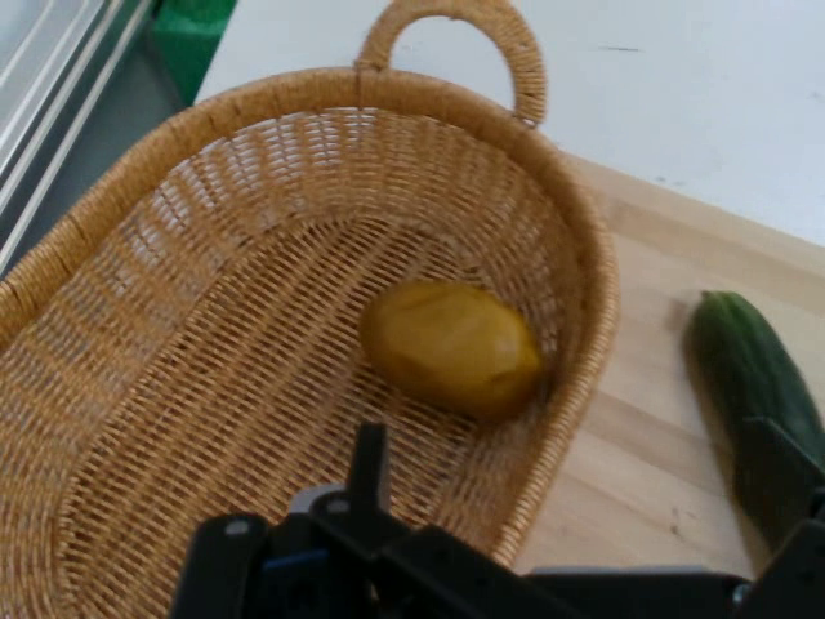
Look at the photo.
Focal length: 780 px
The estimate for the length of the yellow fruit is three inches.
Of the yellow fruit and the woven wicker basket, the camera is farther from the woven wicker basket.
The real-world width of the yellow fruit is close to two inches.
